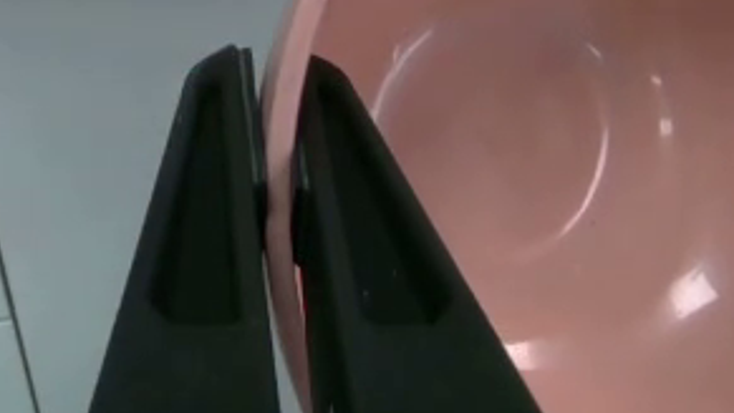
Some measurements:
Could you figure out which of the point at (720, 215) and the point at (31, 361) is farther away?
The point at (31, 361) is deeper.
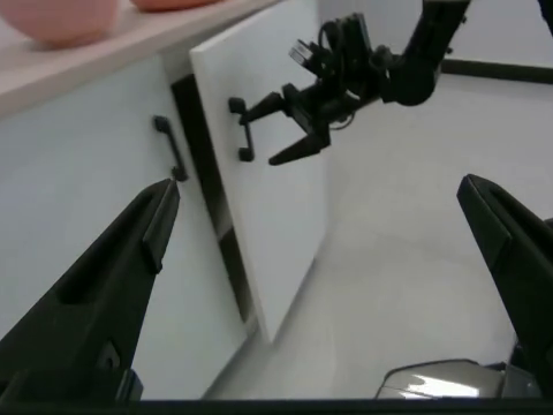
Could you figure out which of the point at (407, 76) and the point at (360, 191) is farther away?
The point at (360, 191) is deeper.
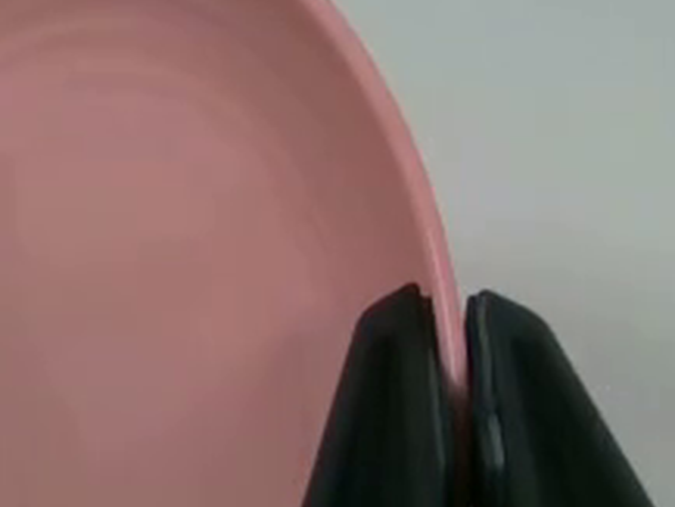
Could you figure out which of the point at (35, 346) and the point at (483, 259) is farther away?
The point at (483, 259) is deeper.
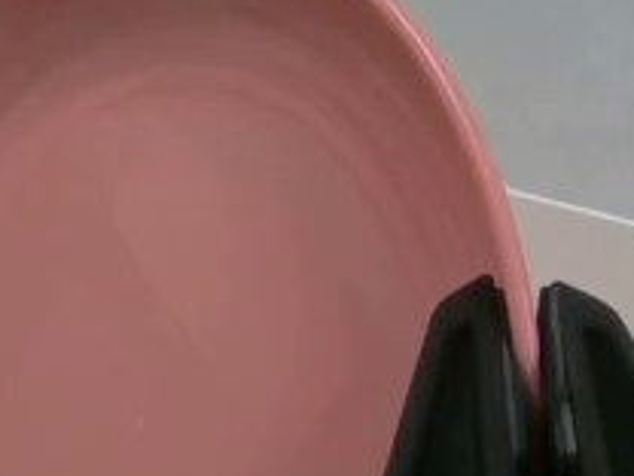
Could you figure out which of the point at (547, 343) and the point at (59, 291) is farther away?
The point at (59, 291) is deeper.
